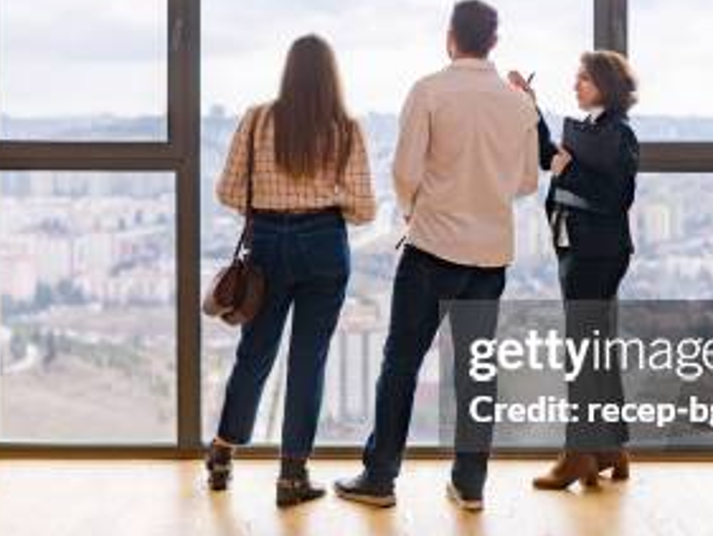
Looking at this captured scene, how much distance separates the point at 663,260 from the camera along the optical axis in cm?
493

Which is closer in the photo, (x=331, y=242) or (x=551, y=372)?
(x=331, y=242)

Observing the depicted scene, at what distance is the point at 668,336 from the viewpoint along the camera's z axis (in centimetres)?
492

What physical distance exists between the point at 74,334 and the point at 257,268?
3.41ft

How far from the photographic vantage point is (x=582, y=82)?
435 cm

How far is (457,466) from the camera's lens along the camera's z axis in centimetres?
423

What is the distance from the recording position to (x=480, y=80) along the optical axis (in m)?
4.08

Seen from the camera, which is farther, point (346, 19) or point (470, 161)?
point (346, 19)

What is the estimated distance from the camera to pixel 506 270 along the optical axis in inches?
176

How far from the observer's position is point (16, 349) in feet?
16.2

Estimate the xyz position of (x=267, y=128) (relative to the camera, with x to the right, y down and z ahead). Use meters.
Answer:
(-0.26, -0.40, 4.14)

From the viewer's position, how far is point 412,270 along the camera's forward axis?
4116mm

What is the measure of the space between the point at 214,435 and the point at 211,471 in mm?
256

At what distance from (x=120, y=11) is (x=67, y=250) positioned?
84cm

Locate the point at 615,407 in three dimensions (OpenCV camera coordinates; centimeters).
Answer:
(79, 42, 444)

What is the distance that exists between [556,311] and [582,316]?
489 mm

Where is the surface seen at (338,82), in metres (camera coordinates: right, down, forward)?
(-0.05, -0.54, 4.16)

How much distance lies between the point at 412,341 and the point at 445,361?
76cm

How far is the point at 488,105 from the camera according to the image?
406 centimetres

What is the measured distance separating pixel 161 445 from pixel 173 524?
932mm

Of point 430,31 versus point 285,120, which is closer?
point 285,120
